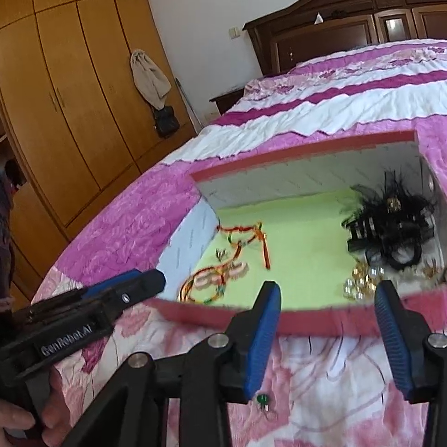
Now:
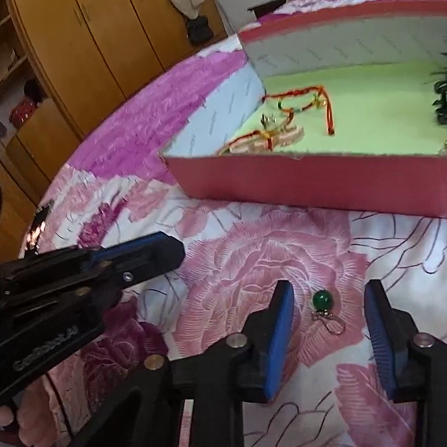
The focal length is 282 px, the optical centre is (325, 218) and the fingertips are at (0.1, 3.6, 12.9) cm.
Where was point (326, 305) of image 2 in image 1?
[266, 403]
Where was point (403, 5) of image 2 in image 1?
[317, 147]
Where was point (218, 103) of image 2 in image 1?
[180, 241]
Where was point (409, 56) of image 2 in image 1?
[328, 187]
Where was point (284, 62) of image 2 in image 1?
[230, 197]
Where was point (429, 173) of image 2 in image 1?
[331, 314]
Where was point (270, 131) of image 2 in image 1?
[223, 265]
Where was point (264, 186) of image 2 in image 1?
[218, 321]
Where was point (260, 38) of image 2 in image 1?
[209, 178]
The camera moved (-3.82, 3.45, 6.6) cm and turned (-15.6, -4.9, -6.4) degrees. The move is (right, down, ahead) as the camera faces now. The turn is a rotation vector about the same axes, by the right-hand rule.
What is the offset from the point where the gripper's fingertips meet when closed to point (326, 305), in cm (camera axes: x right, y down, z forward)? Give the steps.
Same point in image 1: (266, 403)
Lens distortion: too large to triangulate
Depth: about 12.7 cm
Right of the camera: about 0.0 cm
Down from the camera: about 4.1 cm
From the fingertips = (right, down, depth) - fingertips = (0.0, 4.1, 12.7) - (0.1, 3.6, 12.9) = (-0.1, 0.5, -0.2) cm
Is that point where the fingertips would close? yes
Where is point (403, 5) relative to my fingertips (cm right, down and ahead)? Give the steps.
Same point in image 1: (317, 147)
Lens distortion: too large to triangulate
Depth: about 17.4 cm
Right of the camera: about 6.3 cm
Down from the camera: about -17.3 cm
From the fingertips = (right, down, depth) - fingertips = (6.3, -17.3, 17.4) - (0.1, 3.6, 12.9) = (6.2, -20.9, 4.5) cm
Is that point where the fingertips would close? no
